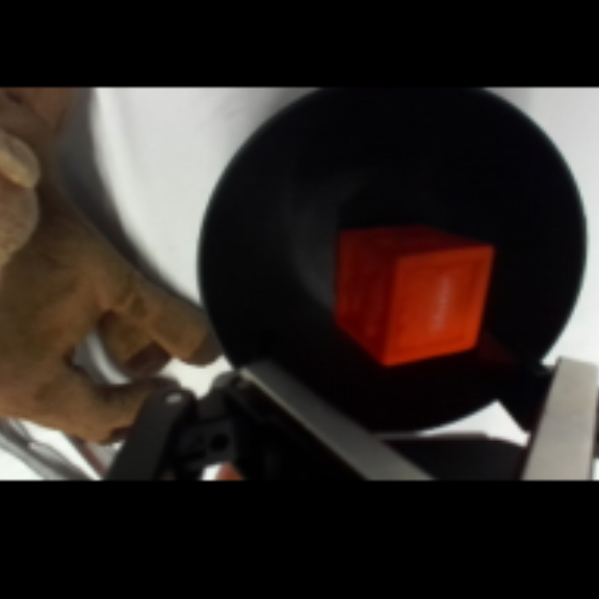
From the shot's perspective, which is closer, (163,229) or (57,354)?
(57,354)

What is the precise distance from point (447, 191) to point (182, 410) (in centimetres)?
17.4

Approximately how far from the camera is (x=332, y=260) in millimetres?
221

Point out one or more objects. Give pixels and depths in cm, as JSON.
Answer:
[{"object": "brown plush toy", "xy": [48, 294], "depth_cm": 18.3}, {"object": "bowl", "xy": [266, 216], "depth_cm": 20.0}, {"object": "cube", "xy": [416, 294], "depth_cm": 16.2}]

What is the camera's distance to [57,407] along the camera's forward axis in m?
0.20

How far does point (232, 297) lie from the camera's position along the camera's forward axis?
192 mm

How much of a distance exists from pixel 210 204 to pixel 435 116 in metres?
0.11

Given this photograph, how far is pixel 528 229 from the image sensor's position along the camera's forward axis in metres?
0.18

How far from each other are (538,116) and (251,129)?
0.15 meters

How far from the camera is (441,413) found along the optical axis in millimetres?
209

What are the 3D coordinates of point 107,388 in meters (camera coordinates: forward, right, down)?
(0.216, -0.108, 0.050)

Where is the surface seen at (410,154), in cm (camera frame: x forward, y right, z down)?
(19.6, 5.8, -7.7)

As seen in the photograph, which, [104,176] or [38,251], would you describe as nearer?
[38,251]

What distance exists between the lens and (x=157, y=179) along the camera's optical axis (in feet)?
0.70

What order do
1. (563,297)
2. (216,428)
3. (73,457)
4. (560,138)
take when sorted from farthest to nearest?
1. (73,457)
2. (560,138)
3. (563,297)
4. (216,428)

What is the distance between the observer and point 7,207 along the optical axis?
0.15 metres

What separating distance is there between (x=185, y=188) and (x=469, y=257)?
0.15 metres

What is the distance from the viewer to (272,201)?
0.20 meters
